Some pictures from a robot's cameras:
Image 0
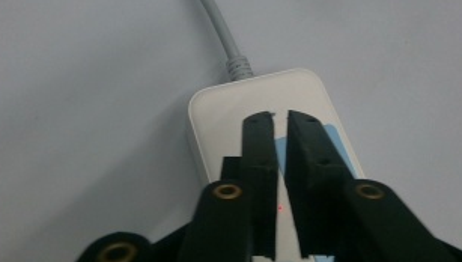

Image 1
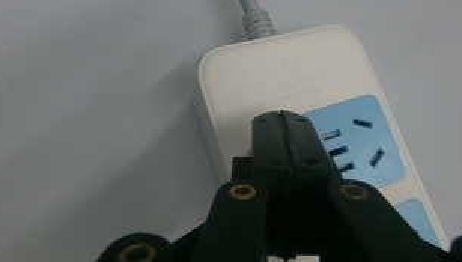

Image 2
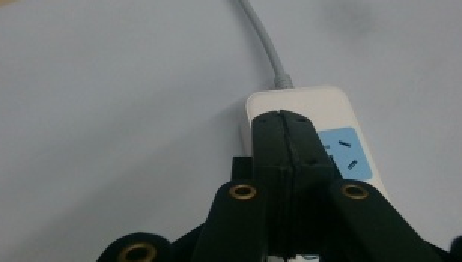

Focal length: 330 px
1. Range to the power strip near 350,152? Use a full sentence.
The range from the camera to the power strip near 350,152 is 19.2 cm.
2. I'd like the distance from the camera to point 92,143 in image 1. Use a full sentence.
Measured from the camera, point 92,143 in image 1 is 13.2 cm away.
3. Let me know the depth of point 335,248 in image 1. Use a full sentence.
Point 335,248 in image 1 lies at roughly 6.9 cm from the camera.
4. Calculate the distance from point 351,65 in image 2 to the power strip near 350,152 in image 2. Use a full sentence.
distance from point 351,65 in image 2 to the power strip near 350,152 in image 2 is roughly 10.0 cm
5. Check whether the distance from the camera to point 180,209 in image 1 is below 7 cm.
no
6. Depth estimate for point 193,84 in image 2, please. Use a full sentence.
Along the camera's viewing axis, point 193,84 in image 2 is 23.4 cm out.
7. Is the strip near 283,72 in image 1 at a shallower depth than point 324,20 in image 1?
yes
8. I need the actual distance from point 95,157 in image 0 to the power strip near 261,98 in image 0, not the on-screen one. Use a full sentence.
In the real scene, point 95,157 in image 0 and the power strip near 261,98 in image 0 are separated by 8.5 cm, point to point.
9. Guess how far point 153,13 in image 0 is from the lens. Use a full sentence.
The distance between the lens and point 153,13 in image 0 is 19.2 cm.
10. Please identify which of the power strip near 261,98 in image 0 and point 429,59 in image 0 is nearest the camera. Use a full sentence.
Depth-wise, of the power strip near 261,98 in image 0 and point 429,59 in image 0, the nearer is the power strip near 261,98 in image 0.
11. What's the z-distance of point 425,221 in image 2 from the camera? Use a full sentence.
Point 425,221 in image 2 is at a depth of 20.9 cm.
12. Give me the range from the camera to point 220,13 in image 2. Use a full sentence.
Point 220,13 in image 2 sits 26.7 cm from the camera.
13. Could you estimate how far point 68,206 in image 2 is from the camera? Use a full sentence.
Relative to the camera, point 68,206 in image 2 sits at a depth of 18.9 cm.
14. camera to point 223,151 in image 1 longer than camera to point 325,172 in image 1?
yes
